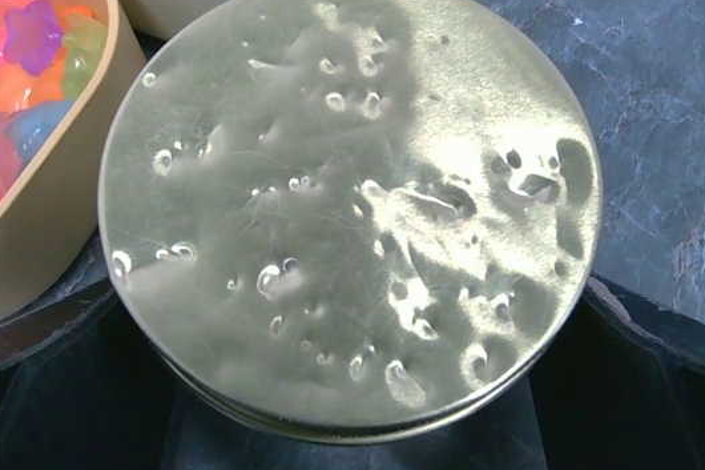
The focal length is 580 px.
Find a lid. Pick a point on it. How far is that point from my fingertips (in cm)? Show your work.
Where the fingertips would meet: at (353, 249), depth ≈ 14.9 cm
Lid: at (350, 203), depth ≈ 8.8 cm
Forward = object depth - fingertip depth = 8.8 - 14.9 = -6.1 cm
Right of the fingertips ≈ 0.0 cm
Down from the fingertips ≈ -1.5 cm
Distance = sqrt(forward^2 + right^2 + down^2) = sqrt((-6.1)^2 + 0.0^2 + (-1.5)^2) = 6.3 cm
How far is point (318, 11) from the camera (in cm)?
10.4
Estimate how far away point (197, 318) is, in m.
0.081
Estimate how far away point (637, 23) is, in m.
0.190
